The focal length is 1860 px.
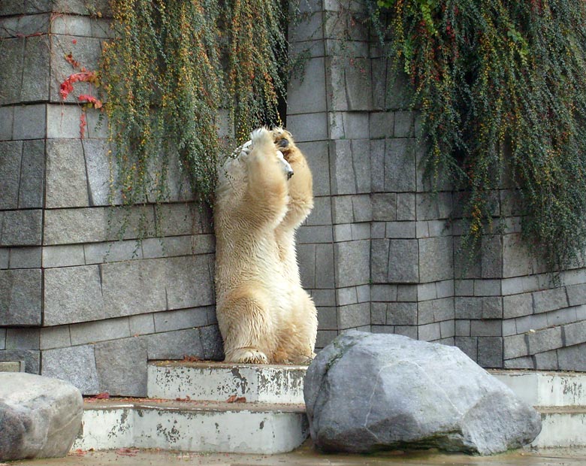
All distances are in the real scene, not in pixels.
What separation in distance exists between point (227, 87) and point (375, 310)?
267cm

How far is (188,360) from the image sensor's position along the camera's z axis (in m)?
11.0

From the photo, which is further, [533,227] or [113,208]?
[533,227]

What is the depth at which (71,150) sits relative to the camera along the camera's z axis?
974 cm

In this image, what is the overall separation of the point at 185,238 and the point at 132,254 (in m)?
0.70

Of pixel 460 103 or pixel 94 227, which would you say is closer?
pixel 94 227

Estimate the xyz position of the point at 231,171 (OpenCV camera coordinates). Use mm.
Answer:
(-366, -366, 11141)

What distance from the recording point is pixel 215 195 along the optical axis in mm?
11289

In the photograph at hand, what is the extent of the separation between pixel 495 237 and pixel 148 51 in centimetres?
426

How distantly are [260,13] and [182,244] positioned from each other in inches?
59.4

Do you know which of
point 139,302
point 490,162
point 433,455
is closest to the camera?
point 433,455

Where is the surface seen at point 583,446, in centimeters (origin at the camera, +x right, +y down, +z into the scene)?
(168, 123, 1080)

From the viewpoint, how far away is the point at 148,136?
10117mm

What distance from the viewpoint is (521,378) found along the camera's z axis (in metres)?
11.5

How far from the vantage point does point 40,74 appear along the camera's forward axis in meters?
9.59

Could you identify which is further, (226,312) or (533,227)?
(533,227)

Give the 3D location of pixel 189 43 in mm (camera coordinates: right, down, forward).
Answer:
(-569, -1044, 10250)

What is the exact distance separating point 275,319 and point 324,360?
63.8 inches

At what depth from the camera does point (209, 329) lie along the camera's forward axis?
11.4 meters

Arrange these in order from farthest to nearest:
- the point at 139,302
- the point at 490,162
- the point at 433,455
1. the point at 490,162
2. the point at 139,302
3. the point at 433,455

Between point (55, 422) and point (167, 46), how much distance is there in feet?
9.33

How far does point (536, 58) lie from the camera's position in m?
13.5

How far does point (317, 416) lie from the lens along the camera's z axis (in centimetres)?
902
